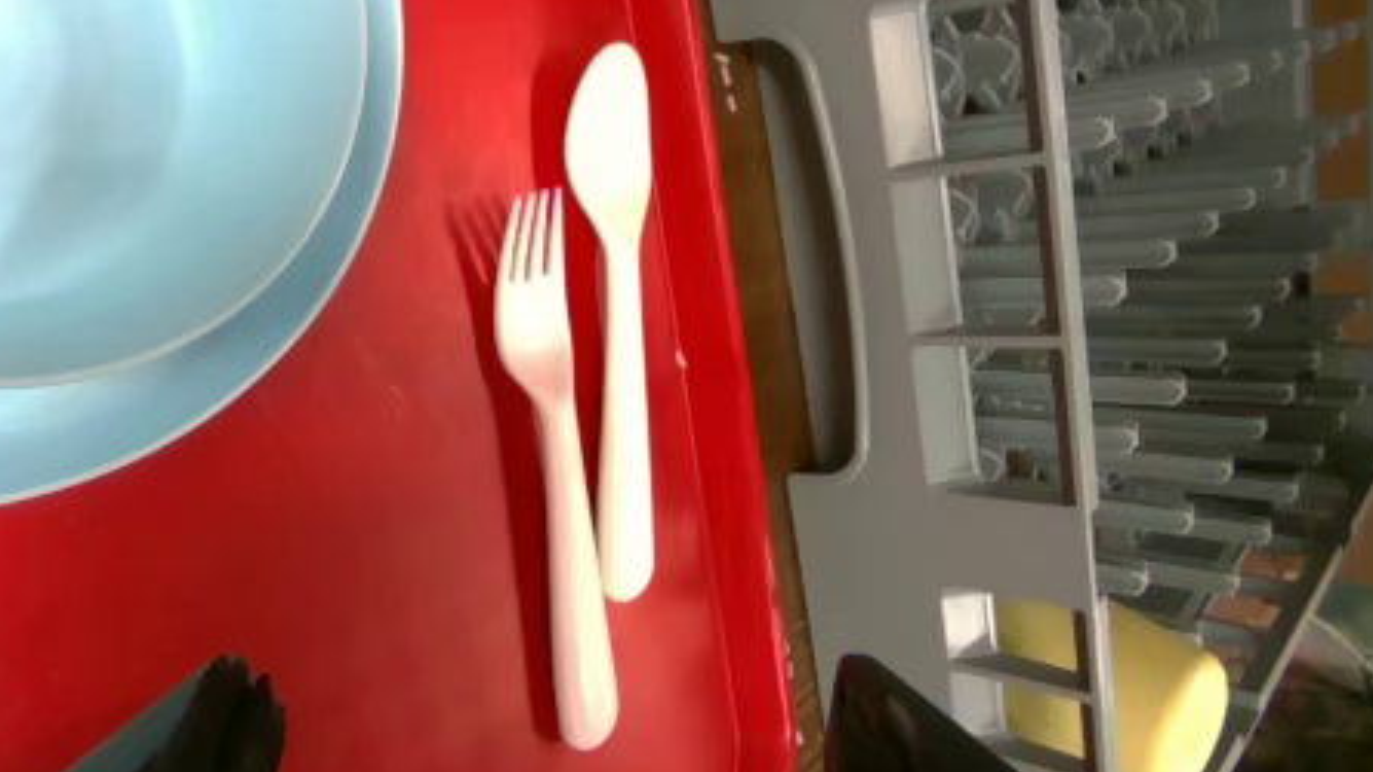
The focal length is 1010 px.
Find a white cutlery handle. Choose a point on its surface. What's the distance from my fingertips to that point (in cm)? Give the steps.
Where the fingertips would meet: at (543, 707), depth ≈ 9.5 cm
White cutlery handle: at (584, 653), depth ≈ 28.0 cm
Forward = object depth - fingertip depth = 28.0 - 9.5 = 18.5 cm
Right of the fingertips ≈ 1.0 cm
Down from the fingertips ≈ 5.0 cm
Straight-line distance = √(forward² + right² + down²) = √(18.5² + 1.0² + 5.0²) = 19.2 cm
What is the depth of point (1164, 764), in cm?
34.0
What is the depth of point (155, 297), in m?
0.20
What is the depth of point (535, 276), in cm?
26.6
